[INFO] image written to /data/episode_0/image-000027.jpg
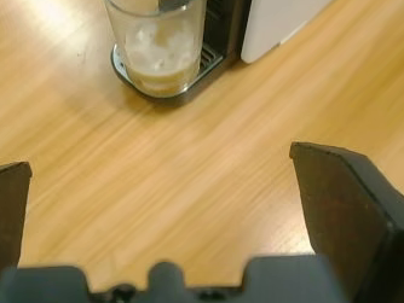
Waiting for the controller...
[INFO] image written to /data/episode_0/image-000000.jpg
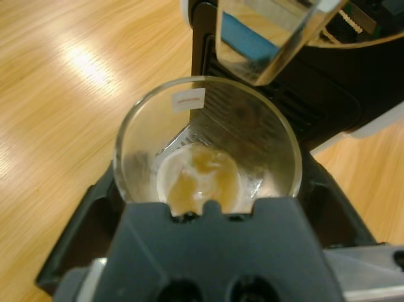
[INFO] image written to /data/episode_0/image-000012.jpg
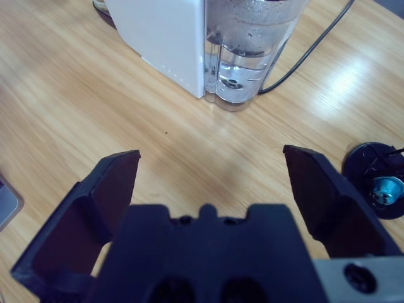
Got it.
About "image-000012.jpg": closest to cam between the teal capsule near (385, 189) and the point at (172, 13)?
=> the point at (172, 13)
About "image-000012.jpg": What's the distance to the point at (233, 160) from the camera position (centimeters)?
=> ~26.9 centimeters
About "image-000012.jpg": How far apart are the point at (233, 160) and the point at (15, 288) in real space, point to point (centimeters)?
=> ~32.4 centimeters
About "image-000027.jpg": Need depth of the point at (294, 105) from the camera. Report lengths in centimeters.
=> ~33.1 centimeters
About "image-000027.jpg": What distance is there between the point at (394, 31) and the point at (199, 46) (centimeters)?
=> ~20.7 centimeters
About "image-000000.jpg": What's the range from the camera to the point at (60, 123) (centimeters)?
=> ~17.9 centimeters
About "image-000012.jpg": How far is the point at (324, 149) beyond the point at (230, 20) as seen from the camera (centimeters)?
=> ~12.1 centimeters
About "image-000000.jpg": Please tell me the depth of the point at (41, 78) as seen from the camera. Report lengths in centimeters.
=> ~19.2 centimeters
